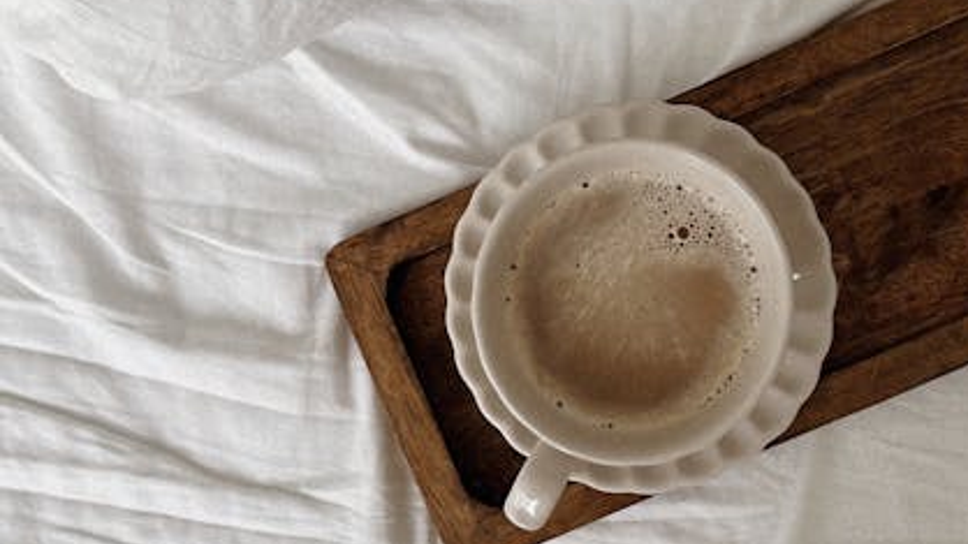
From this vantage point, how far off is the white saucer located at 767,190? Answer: approximately 74.5 centimeters
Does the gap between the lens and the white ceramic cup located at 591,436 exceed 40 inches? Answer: no
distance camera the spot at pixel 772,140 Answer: approximately 76.6 centimeters
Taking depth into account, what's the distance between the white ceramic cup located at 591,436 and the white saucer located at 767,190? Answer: approximately 10.6 centimeters
